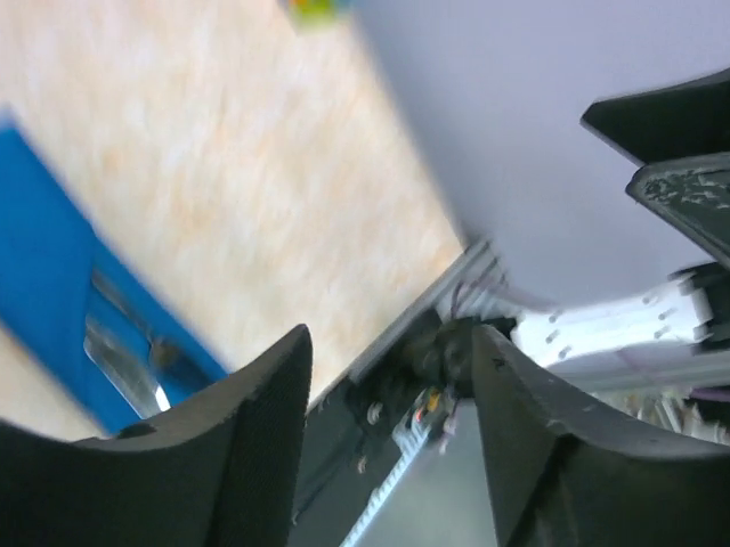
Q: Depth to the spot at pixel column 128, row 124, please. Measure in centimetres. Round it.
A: Roughly 43 cm
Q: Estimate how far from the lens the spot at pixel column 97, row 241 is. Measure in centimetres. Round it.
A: Roughly 37 cm
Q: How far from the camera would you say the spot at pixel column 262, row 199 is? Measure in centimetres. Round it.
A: Roughly 51 cm
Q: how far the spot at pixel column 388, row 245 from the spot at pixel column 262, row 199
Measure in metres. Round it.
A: Roughly 0.18 m
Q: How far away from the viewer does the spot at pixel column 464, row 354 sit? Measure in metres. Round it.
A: Roughly 0.49 m
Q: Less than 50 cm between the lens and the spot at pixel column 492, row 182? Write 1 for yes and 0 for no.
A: 0
